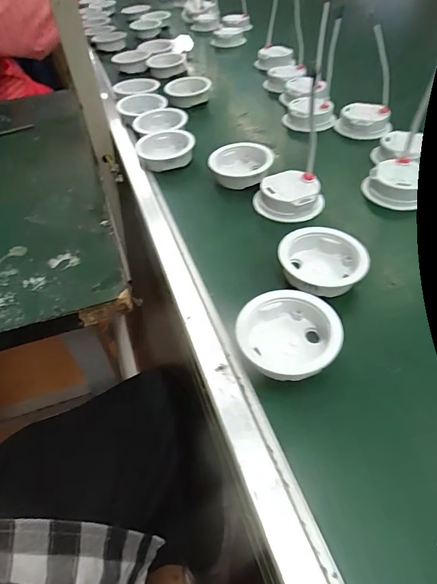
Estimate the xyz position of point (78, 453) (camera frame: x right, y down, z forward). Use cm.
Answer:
(-16.5, 19.0, 45.8)

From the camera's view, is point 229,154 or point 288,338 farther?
point 229,154

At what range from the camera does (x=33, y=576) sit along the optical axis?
32.5 cm

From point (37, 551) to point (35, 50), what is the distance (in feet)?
2.391

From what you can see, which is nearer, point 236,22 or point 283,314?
point 283,314

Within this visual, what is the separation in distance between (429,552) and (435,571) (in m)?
0.024

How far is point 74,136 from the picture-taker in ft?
2.058

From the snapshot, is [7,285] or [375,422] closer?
[7,285]

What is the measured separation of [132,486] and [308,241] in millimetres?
356

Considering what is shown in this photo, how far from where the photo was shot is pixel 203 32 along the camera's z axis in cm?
88.1

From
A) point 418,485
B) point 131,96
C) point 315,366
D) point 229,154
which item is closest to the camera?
point 315,366

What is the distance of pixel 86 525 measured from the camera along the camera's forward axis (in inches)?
14.73

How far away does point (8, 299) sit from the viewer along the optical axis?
0.376 meters

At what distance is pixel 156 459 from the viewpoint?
19.03 inches

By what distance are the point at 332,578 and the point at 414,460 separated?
1.883 feet

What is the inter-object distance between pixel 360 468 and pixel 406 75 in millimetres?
620

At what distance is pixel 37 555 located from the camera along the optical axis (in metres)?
0.336

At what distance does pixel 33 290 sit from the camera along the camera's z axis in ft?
1.258

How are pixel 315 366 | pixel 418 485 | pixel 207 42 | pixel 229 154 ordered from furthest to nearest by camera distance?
pixel 207 42
pixel 418 485
pixel 229 154
pixel 315 366

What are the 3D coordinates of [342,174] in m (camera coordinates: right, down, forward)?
(0.163, -0.154, 0.510)

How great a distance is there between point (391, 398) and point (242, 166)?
0.509m

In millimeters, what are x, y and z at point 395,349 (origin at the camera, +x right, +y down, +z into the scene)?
(325, 106, 714)

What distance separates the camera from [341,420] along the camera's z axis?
72.5 centimetres
